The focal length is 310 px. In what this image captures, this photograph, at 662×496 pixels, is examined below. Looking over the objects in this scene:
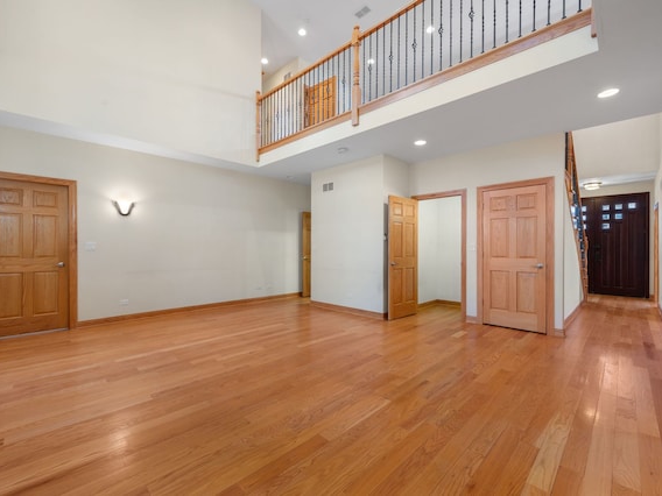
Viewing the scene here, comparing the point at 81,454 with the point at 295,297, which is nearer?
the point at 81,454

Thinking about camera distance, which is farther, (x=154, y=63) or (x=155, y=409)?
(x=154, y=63)

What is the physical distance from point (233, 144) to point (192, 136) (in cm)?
74

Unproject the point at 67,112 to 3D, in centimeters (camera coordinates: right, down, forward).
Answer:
(-339, -174, 407)

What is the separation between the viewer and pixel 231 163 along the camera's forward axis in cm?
589

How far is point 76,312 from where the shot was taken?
4.64 metres

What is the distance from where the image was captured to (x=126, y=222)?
16.8 ft

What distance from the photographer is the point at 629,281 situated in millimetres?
7299

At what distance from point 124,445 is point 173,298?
4.07 m

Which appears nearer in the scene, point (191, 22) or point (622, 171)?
point (191, 22)

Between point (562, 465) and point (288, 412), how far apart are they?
5.42 ft

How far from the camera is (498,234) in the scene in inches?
186

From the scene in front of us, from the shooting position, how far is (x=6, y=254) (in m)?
4.20

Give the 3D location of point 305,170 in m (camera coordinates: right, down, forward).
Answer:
(-0.50, -1.57, 6.37)

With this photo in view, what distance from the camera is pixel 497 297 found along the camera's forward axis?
4.73m

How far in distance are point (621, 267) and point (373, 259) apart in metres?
6.46

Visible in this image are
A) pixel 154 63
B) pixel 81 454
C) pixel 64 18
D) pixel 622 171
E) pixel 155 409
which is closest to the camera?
pixel 81 454

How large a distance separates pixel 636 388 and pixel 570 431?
1.20 metres

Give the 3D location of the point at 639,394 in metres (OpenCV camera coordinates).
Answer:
(2.47, 1.17, 2.51)

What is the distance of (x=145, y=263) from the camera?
17.4 feet

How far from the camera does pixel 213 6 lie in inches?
221

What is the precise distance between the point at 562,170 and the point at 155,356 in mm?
5562

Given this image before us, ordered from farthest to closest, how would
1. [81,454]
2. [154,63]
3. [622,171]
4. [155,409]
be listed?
[622,171] → [154,63] → [155,409] → [81,454]
